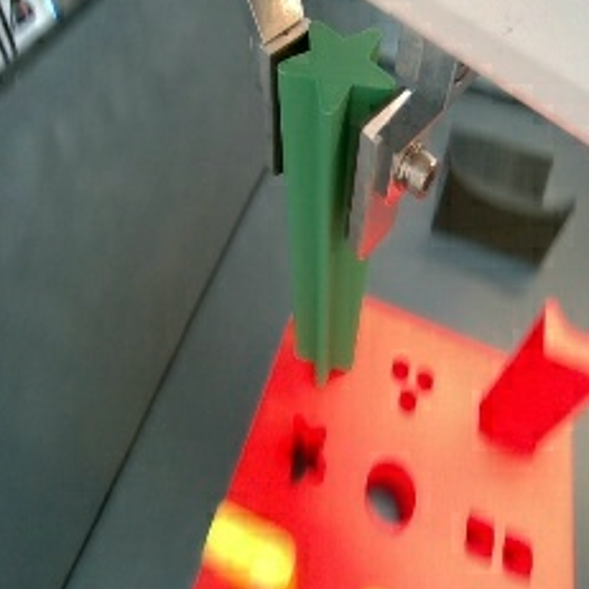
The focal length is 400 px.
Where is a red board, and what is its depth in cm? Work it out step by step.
Pixel: (478, 516)
Endpoints: (246, 446), (569, 446)
Apparent size = 569 − 246 = 323 px
Real size ≈ 24.4 cm
Depth = focal length × real size / apparent size = 400 × 24.4 / 323 = 30.2 cm
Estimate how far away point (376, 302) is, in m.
0.415
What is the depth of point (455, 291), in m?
0.421
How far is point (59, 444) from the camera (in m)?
0.303
